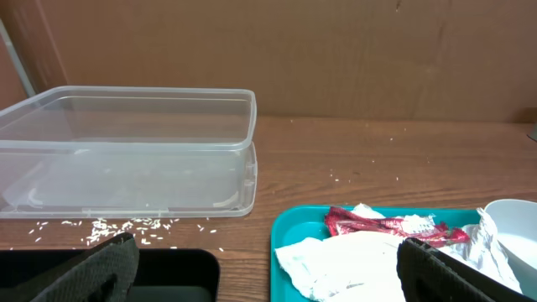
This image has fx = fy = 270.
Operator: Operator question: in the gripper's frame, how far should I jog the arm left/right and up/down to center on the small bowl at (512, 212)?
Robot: right 0.278 m, down 0.126 m
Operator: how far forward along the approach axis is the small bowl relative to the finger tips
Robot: 0.177 m
